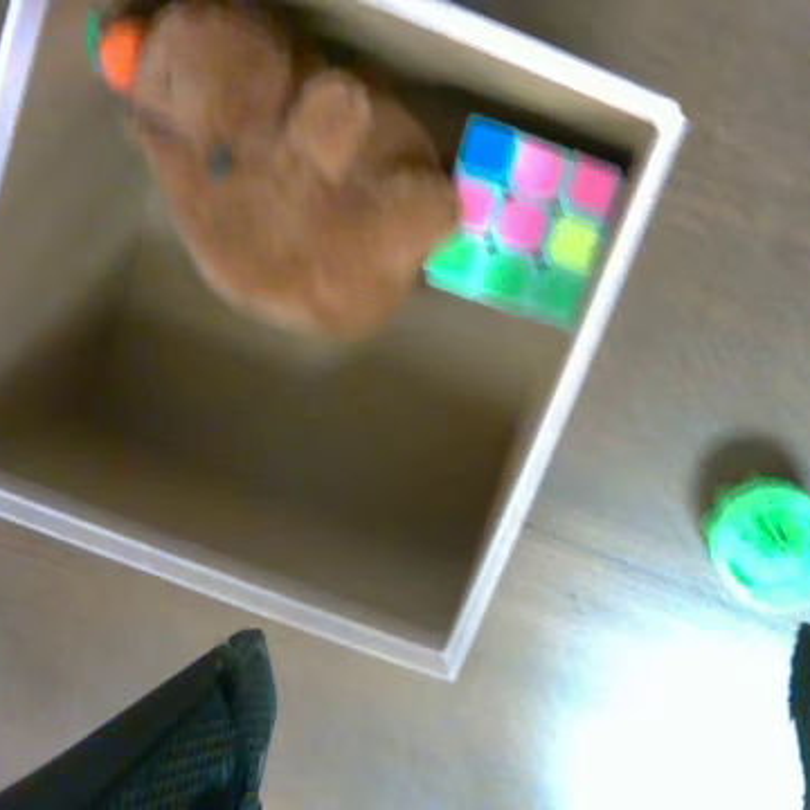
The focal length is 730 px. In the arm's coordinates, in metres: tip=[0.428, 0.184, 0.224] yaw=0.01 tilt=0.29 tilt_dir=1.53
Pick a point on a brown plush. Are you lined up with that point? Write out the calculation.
Brown plush: at (307, 187)
Where the gripper would land: (509, 408)
Error right in the image ~ -0.064 m
Error up in the image ~ 0.083 m
Image right, in the arm's axes = (cos(yaw), sin(yaw)) = (cos(0.01), sin(0.01)) = (1.000, 0.010)
Image up, in the arm's axes = (-sin(yaw), cos(yaw)) = (-0.010, 1.000)
Move = error right * image right + error up * image up = -0.064 * (1.000, 0.010) + 0.083 * (-0.010, 1.000) = (-0.065, 0.082) m
Goal = tip + move = (0.428, 0.184) + (-0.065, 0.082) = (0.363, 0.266) m
Length of the move = sqrt((-0.065)**2 + 0.082**2) = 0.105 m
Lined up (within 0.02 m)? 0.105 >= 0.02, so no
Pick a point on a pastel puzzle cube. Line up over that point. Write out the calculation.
Pastel puzzle cube: at (543, 190)
Where the gripper would land: (509, 408)
Error right in the image ~ 0.012 m
Error up in the image ~ 0.085 m
Image right, in the arm's axes = (cos(yaw), sin(yaw)) = (cos(0.01), sin(0.01)) = (1.000, 0.010)
Image up, in the arm's axes = (-sin(yaw), cos(yaw)) = (-0.010, 1.000)
Move = error right * image right + error up * image up = 0.012 * (1.000, 0.010) + 0.085 * (-0.010, 1.000) = (0.011, 0.085) m
Goal = tip + move = (0.428, 0.184) + (0.011, 0.085) = (0.439, 0.269) m
Length of the move = sqrt(0.011**2 + 0.085**2) = 0.086 m
Lined up already (within 0.02 m)? 0.086 >= 0.02, so no
